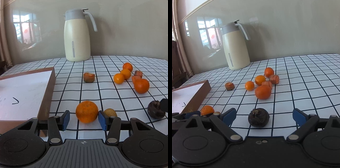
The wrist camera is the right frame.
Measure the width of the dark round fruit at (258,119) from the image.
approximately 41 mm
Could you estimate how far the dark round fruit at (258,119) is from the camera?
approximately 180 mm
